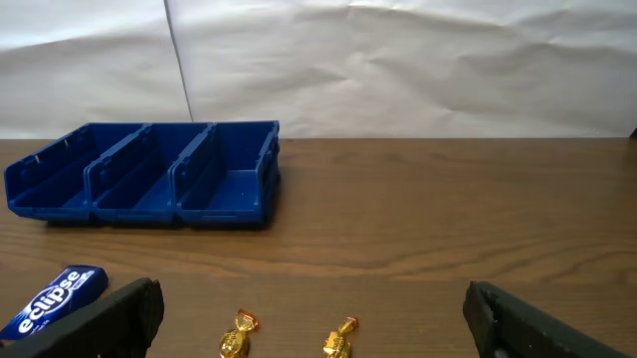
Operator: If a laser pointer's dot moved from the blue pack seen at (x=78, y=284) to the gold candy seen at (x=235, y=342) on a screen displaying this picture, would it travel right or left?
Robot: right
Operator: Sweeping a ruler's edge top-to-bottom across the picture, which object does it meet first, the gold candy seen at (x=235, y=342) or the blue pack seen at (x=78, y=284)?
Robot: the blue pack
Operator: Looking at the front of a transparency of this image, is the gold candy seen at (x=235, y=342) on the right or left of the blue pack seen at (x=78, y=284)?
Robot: right
